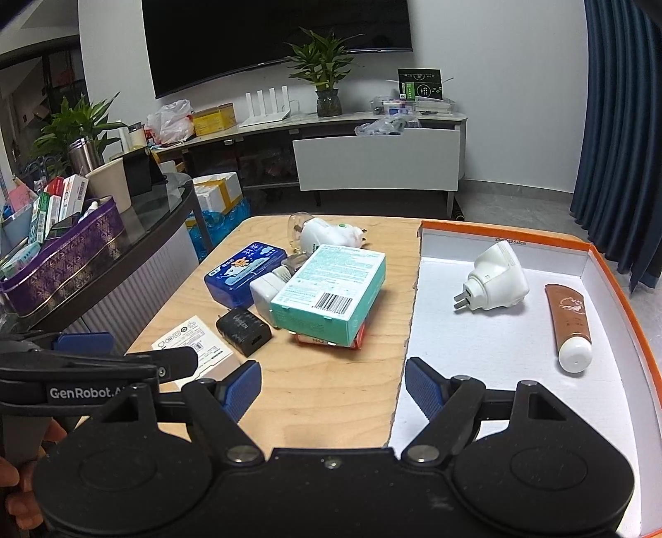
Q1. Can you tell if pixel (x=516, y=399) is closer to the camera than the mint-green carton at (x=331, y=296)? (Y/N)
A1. Y

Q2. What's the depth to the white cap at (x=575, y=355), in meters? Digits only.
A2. 0.194

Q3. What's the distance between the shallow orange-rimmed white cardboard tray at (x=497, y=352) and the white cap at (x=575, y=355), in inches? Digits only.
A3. 2.9

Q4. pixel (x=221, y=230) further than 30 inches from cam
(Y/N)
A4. Y

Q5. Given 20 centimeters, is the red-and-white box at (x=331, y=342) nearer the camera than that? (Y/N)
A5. N

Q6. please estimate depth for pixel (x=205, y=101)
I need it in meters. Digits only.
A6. 1.355

